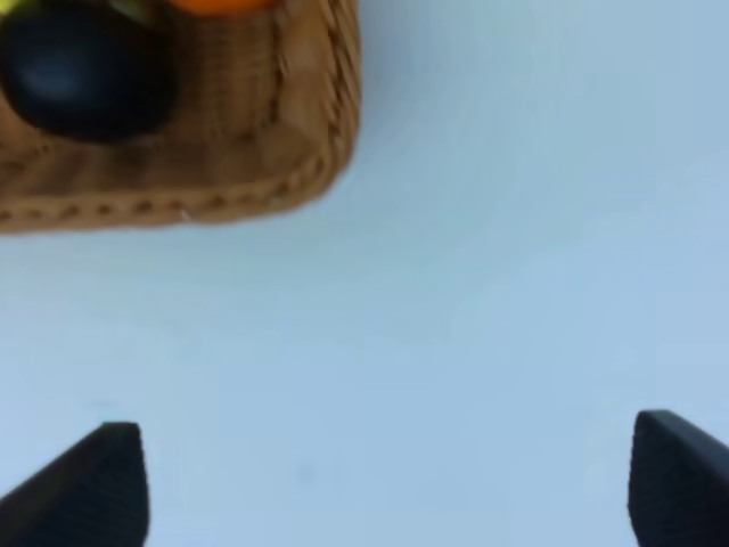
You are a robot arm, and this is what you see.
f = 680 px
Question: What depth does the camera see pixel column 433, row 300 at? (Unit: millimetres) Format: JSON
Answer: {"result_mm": 337}

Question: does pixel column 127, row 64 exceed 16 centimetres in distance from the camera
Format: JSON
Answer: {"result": true}

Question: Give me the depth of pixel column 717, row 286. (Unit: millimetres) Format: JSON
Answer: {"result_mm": 336}

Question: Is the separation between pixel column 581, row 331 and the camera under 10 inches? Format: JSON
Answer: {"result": false}

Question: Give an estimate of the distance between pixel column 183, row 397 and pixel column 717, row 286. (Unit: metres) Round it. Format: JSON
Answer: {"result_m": 0.27}

